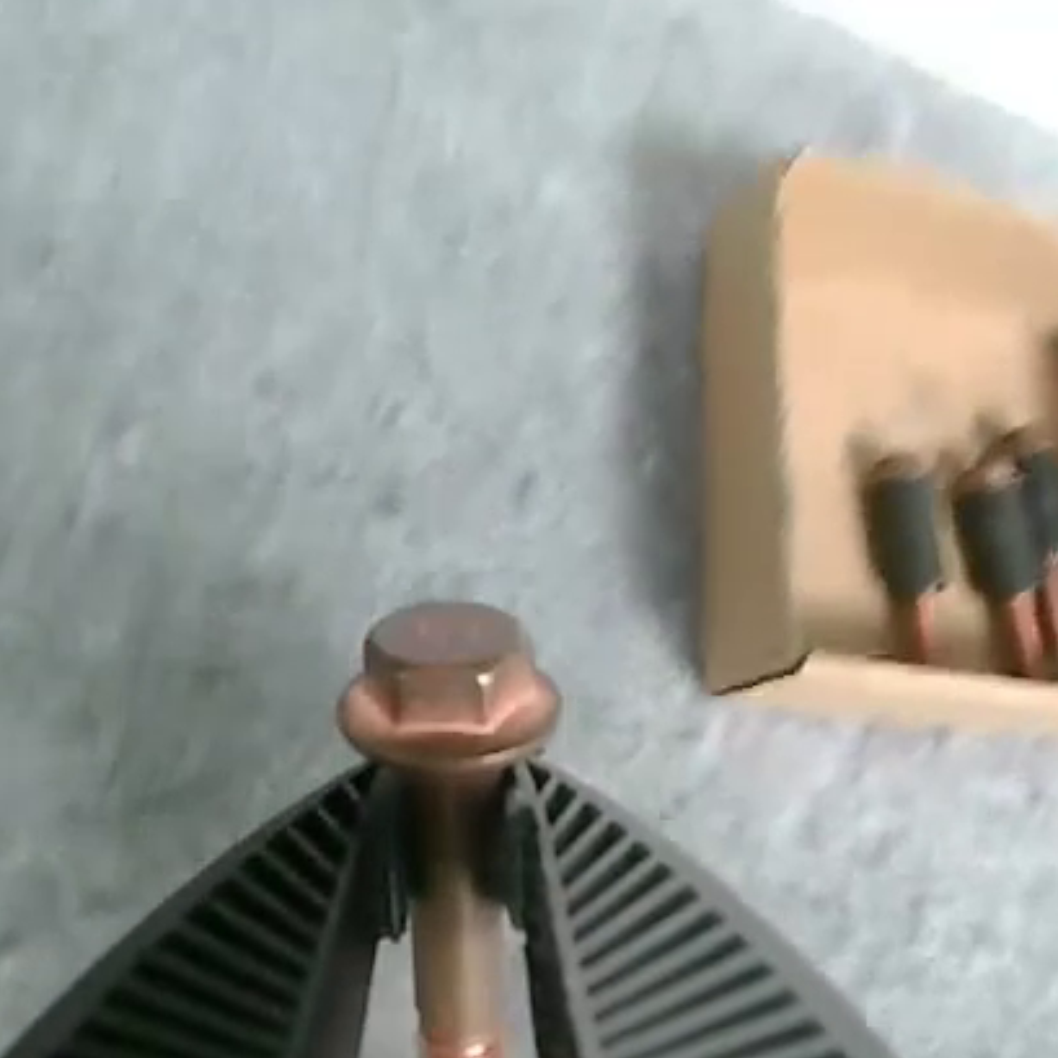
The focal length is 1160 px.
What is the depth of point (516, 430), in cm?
34.1
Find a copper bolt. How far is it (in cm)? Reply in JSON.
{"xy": [451, 702], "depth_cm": 11.5}
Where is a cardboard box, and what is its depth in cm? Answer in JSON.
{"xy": [893, 309], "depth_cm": 39.0}
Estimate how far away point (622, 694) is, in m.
0.332
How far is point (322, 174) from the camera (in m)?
0.341
